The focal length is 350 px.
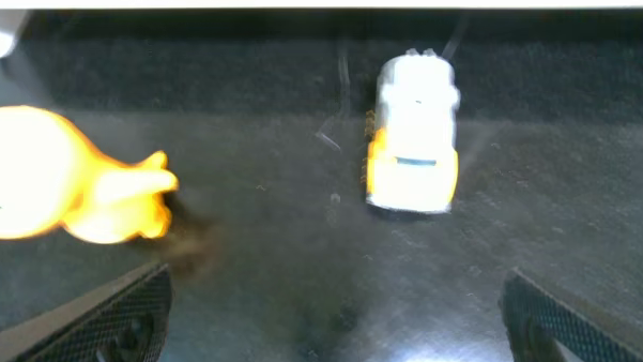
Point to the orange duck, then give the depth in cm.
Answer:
(44,192), 17.0 cm

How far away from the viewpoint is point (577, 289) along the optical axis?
24.8 cm

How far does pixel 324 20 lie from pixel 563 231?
11.58 inches

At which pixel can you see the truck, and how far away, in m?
(412, 135), 0.231 m

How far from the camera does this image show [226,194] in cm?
29.5

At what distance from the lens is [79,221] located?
202 mm

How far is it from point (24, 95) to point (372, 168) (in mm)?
371

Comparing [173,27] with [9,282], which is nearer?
[9,282]

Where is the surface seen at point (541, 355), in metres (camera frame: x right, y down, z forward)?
(0.053, 0.042, 0.083)

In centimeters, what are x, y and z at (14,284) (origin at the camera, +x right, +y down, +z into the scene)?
(-24.9, 8.4, 27.4)

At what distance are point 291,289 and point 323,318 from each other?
3.2 centimetres

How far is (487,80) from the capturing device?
0.325 metres

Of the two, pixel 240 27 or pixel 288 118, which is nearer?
pixel 288 118

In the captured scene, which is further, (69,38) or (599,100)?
(69,38)

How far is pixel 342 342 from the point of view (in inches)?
9.63

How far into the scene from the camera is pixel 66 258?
28.1cm

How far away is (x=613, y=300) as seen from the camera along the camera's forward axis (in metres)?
0.244

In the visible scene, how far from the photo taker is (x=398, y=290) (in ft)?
0.839

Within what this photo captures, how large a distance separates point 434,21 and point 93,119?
0.358 metres
